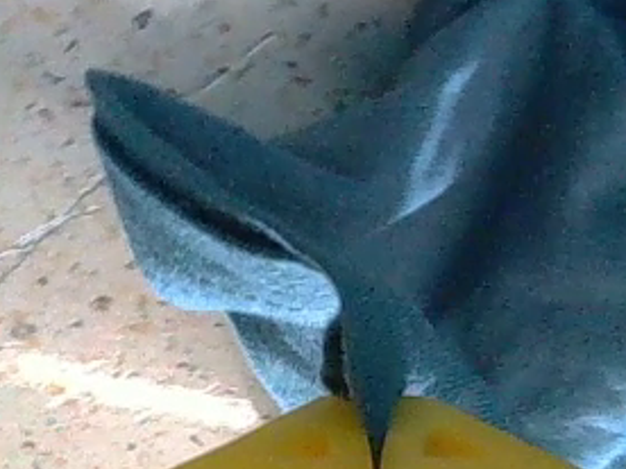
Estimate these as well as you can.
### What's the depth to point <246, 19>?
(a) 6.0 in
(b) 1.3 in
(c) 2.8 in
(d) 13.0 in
a

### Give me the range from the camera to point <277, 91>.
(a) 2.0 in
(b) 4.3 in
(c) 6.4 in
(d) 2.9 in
c

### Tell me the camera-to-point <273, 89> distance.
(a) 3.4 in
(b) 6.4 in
b

